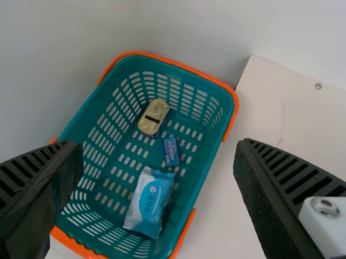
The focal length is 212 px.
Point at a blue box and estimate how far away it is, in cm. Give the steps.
Position in the image: (170, 151)
Edges: (168, 137), (172, 165)
Size in pixels = √((172 - 168)² + (165 - 137)²) = 28 px
Actual size ≈ 7.6 cm
Distance = focal length × actual size / size in pixels = 212 × 7.6 / 28 = 57.5 cm
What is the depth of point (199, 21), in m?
0.505
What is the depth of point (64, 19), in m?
0.391
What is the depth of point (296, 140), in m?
0.435
